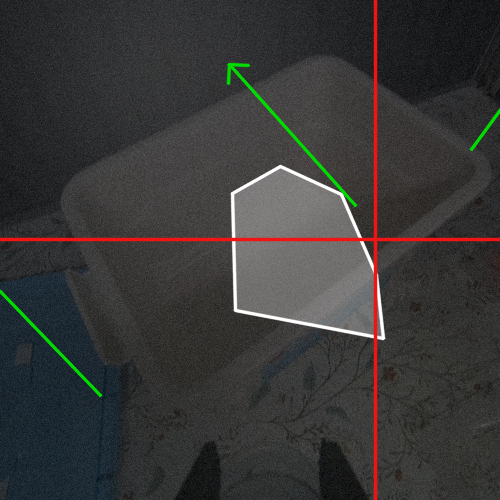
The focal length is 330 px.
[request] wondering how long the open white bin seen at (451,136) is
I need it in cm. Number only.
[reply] 35.7
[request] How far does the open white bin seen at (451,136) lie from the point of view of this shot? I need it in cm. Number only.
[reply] 30.0
